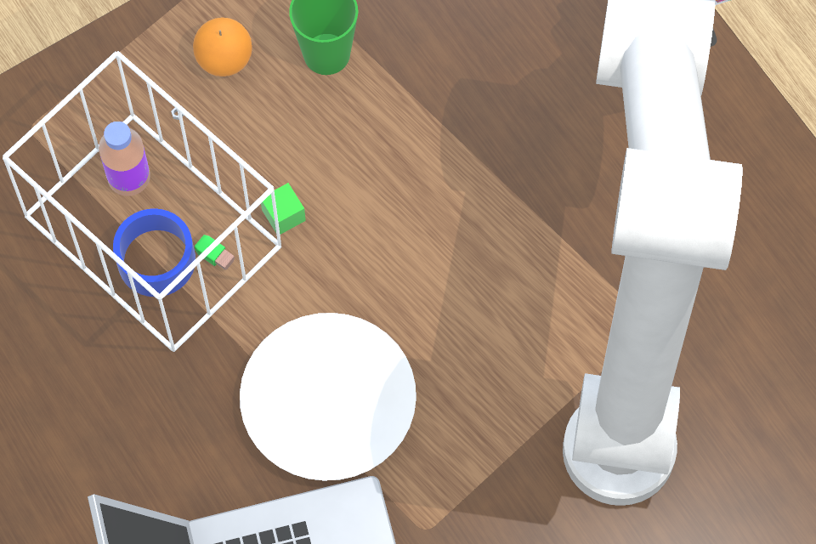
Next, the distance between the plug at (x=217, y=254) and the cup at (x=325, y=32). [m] Around 0.32 m.
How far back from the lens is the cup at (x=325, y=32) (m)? Around 3.02 m.
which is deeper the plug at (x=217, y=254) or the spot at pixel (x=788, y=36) The spot at pixel (x=788, y=36).
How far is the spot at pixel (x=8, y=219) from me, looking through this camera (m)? Around 2.95 m.
